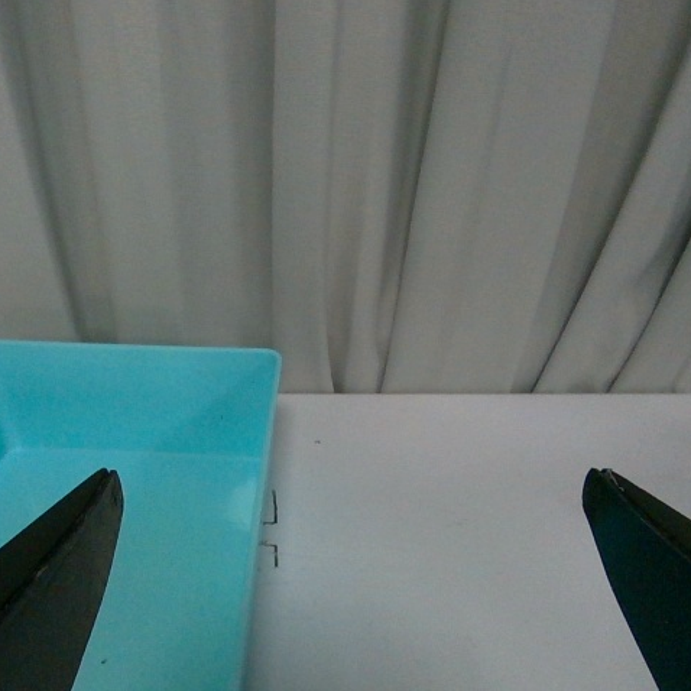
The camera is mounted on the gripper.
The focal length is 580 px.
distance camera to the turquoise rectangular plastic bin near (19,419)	476 mm
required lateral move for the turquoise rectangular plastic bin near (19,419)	left
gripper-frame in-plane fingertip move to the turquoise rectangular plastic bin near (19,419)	left 235 mm, then down 217 mm
